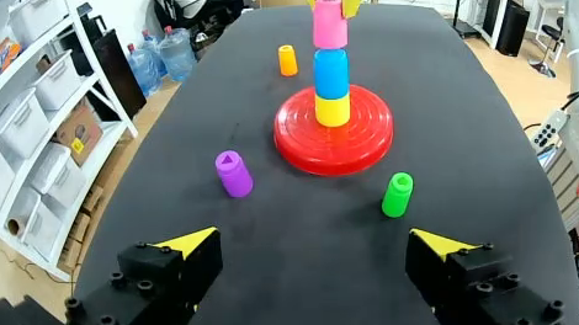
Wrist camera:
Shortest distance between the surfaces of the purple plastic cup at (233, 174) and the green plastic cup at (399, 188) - 15.6 centimeters
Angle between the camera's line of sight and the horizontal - 50°
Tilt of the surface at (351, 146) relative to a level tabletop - 4°
